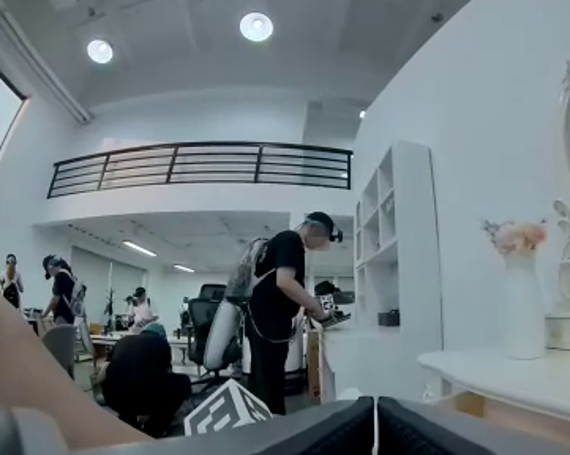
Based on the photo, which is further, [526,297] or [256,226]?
[256,226]

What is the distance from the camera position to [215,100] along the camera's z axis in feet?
15.835

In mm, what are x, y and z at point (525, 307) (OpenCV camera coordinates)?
(461, 141, 287)

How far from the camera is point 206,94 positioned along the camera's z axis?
4.813m

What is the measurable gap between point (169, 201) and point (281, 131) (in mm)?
2213

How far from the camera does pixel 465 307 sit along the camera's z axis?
811 millimetres

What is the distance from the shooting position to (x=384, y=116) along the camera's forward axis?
2333 millimetres

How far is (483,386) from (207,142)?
4.784m

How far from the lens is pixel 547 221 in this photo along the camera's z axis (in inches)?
16.86

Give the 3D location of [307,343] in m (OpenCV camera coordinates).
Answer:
(0.171, 1.168, 2.257)

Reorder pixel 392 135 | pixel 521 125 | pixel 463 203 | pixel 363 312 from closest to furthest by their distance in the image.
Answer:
1. pixel 521 125
2. pixel 463 203
3. pixel 363 312
4. pixel 392 135

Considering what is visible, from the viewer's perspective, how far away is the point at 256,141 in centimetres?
437.8

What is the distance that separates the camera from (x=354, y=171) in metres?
3.520

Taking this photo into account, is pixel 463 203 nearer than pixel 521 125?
No

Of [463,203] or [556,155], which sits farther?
[463,203]

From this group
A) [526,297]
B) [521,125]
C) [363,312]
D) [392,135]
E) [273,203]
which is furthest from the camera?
[273,203]

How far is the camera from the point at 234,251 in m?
5.748

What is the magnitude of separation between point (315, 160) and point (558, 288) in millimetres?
3988

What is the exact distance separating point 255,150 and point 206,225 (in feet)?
5.045

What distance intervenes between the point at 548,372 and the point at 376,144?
265.6 cm

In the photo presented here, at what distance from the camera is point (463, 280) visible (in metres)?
0.850

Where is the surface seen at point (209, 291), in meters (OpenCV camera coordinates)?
(-0.787, 0.615, 2.457)

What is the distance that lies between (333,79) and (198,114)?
261.3 centimetres
